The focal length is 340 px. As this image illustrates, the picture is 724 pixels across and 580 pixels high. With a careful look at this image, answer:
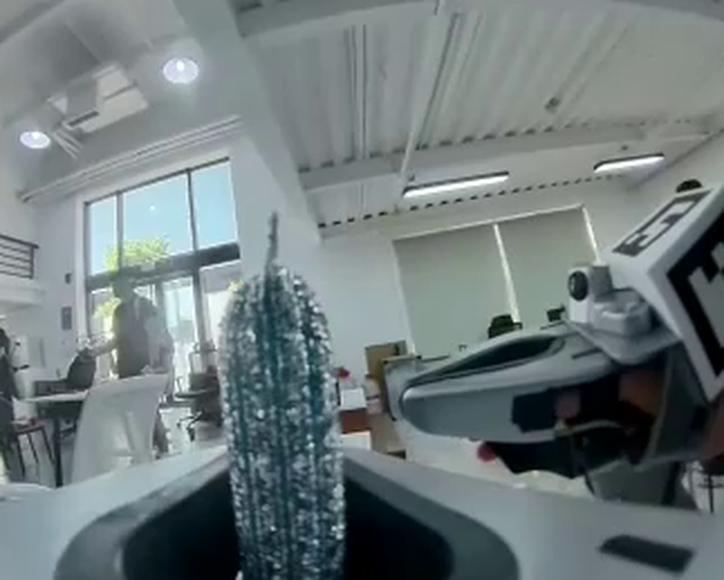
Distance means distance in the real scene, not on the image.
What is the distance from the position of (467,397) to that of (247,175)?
5.21m

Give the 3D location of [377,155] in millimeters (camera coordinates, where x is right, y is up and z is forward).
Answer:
(192, 1343, 3285)

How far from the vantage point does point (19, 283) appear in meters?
3.85

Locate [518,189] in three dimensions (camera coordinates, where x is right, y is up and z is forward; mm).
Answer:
(2459, 1510, 5074)

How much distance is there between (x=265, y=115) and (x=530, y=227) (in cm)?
456.6

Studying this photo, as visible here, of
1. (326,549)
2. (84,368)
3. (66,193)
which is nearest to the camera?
(326,549)

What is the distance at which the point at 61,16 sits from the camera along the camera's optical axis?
236.4cm

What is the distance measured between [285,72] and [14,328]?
21.051 feet

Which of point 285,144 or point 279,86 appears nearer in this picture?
point 279,86

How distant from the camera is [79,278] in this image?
444.8cm

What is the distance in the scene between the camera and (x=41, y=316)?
4.22 meters

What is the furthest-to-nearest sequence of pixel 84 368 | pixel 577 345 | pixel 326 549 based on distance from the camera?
pixel 84 368 > pixel 577 345 > pixel 326 549

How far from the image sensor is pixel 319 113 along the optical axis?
2392 millimetres

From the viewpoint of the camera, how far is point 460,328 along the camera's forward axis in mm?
4968

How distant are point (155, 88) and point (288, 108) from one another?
370.1cm

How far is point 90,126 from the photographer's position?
13.268ft

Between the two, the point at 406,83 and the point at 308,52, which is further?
the point at 406,83

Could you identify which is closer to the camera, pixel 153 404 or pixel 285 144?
pixel 153 404

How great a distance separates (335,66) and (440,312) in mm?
3729

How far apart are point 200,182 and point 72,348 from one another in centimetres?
363.0

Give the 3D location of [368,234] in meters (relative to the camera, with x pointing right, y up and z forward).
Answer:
(0.111, 0.812, 4.913)

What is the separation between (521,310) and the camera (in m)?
5.02

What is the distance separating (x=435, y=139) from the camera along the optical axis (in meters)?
3.23
